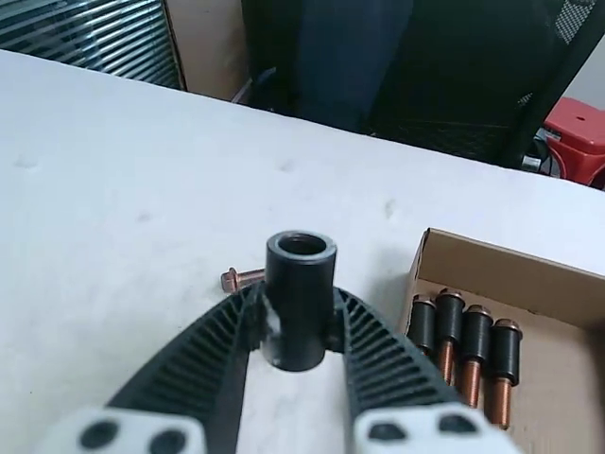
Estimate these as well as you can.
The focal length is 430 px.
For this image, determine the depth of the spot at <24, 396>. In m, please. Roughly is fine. Roughly 0.24 meters.
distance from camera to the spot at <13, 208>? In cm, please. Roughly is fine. Roughly 36 centimeters.
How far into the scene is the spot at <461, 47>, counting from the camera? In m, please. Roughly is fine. Roughly 0.55 meters.
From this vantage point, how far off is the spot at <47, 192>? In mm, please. Roughly 376 millimeters.
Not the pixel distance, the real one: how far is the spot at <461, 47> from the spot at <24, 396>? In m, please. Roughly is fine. Roughly 0.57 meters.
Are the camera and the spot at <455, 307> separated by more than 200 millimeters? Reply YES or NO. YES.
